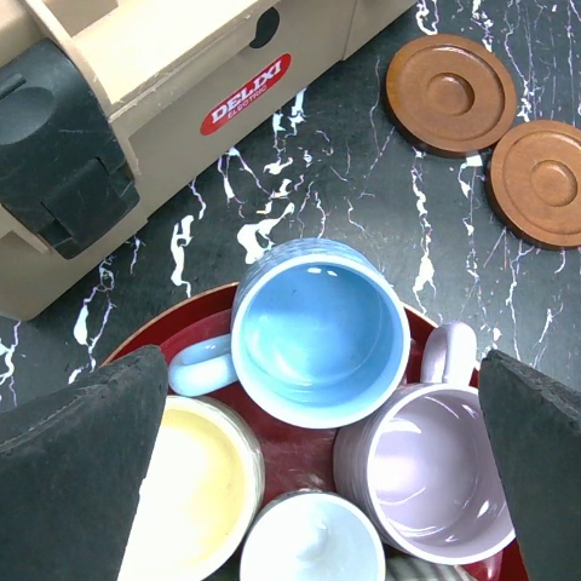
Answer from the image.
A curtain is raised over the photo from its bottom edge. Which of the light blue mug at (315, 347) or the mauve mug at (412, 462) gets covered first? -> the mauve mug
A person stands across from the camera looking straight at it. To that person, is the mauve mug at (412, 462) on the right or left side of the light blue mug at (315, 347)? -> left
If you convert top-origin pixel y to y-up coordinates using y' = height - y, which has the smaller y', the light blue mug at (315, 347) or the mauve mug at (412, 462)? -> the mauve mug
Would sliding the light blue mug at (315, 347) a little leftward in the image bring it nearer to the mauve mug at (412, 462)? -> no
